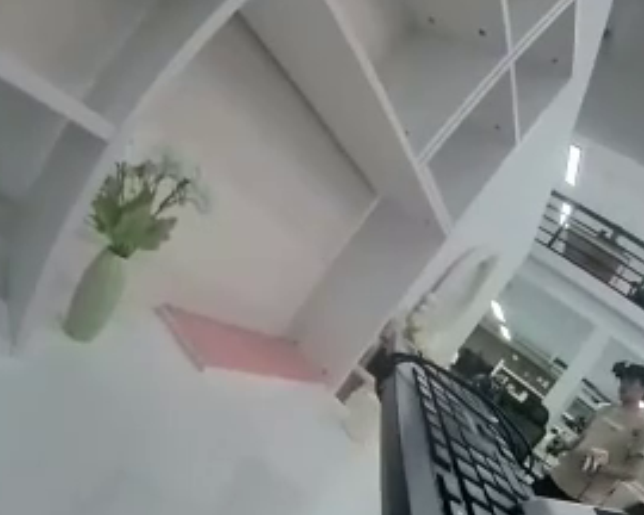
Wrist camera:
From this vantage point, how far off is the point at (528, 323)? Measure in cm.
The camera is 436.6 cm from the point at (528, 323).

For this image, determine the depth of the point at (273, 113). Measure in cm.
About 70.0 cm.

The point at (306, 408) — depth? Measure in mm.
The point at (306, 408) sits about 689 mm away.

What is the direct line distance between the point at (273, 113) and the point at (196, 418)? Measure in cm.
Approximately 54.1 cm.

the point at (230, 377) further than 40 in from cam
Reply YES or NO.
NO

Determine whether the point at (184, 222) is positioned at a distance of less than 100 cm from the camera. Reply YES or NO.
YES

